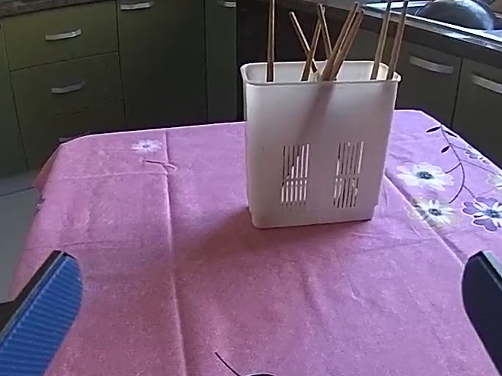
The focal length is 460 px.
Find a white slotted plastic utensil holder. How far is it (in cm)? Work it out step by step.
Pixel: (320, 143)
Edge pixels: (246, 146), (388, 139)
Size in pixels = sqrt((388 - 246)**2 + (146 - 139)**2) = 142 px
Actual size ~ 13.7 cm
Distance = focal length * actual size / size in pixels = 460 * 13.7 / 142 = 44.4 cm
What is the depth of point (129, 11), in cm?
180.6
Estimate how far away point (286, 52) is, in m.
1.55
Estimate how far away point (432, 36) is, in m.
1.03
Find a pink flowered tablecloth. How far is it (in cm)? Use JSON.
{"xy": [199, 312], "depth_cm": 35.8}
